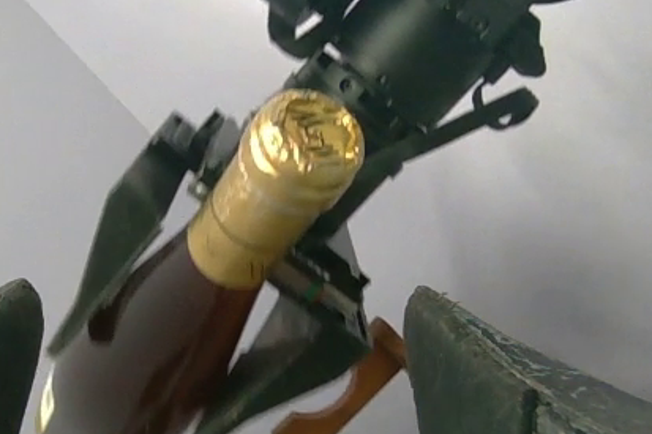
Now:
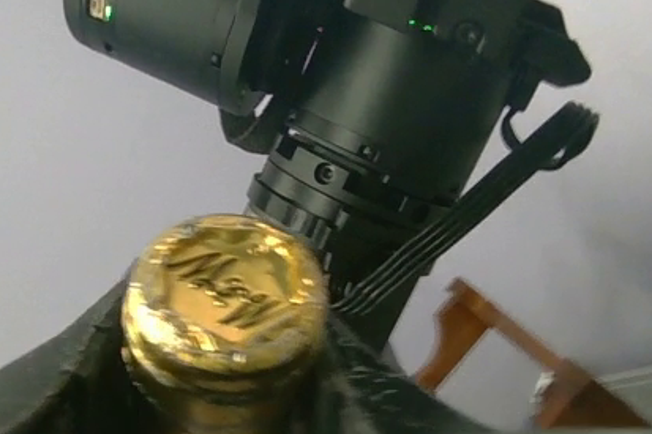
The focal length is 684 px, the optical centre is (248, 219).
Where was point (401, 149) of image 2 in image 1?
moved
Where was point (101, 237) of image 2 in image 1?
[24, 247]
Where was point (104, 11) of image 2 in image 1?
moved
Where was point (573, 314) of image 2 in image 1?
hidden
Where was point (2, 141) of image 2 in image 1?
out of view
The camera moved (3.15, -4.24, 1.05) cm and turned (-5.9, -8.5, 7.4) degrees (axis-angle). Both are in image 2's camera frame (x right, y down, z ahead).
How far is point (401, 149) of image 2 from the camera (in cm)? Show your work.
Same point in image 1: it moved, so can't triangulate
Depth by eye ≈ 17.7 cm
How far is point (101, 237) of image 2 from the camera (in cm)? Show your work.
Same point in image 1: (24, 247)
Lens distortion: small
Without the rotation = (24, 247) rotated by (5.9, 8.5, -7.4) degrees = (133, 198)
Shift in y = 198 - 237 = -39 px
Pixels from centre = 198 - 219 = -21 px
Depth = (focal length × move down - pixels from centre × move ahead) / shift = (684 × (-4.24) - (-21) × 1.05) / (-39) = (-2900.16 - (-22.05)) / (-39) = -2878.11 / (-39) = 73.8 cm
